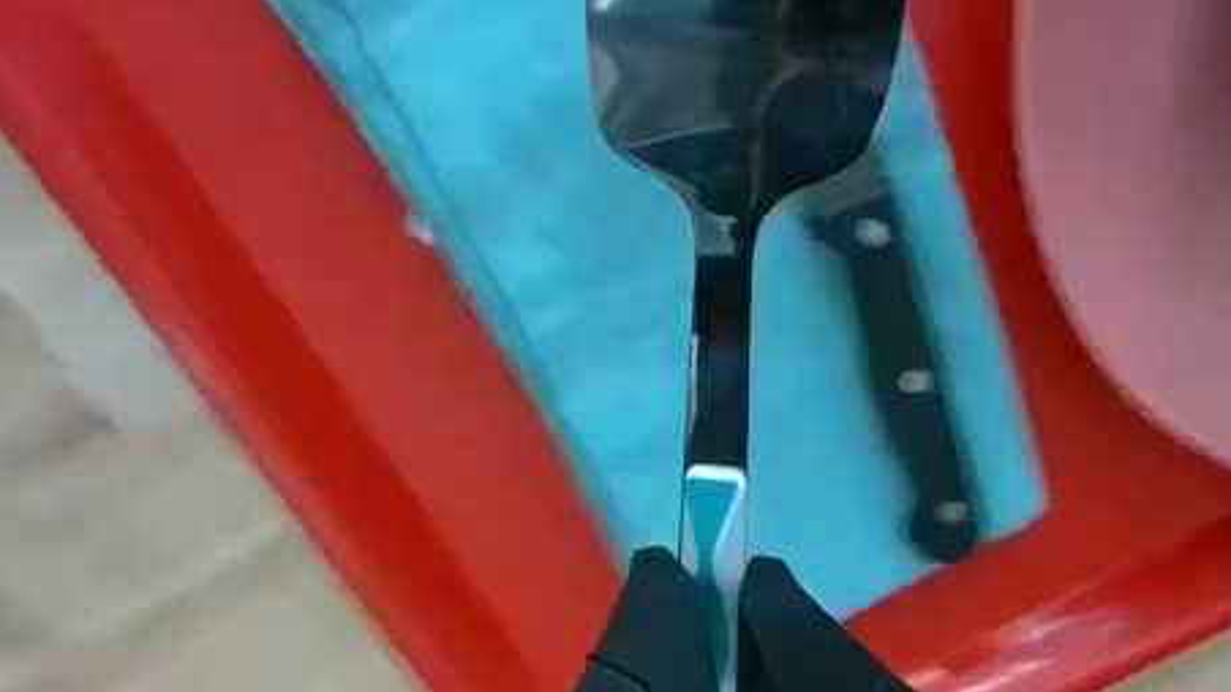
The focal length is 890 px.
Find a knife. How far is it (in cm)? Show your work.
Pixel: (853, 222)
Edges: (866, 371), (936, 347)
Span in pixels = √((936 − 866)² + (371 − 347)²) = 74 px
True span ≈ 1.9 cm
Depth = focal length × true span ÷ span in pixels = 890 × 1.9 ÷ 74 = 22.9 cm
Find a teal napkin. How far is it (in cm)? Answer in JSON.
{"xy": [442, 34], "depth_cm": 18.4}
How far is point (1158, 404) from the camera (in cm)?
23.5
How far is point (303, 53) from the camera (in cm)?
18.9
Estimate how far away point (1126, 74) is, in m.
0.21
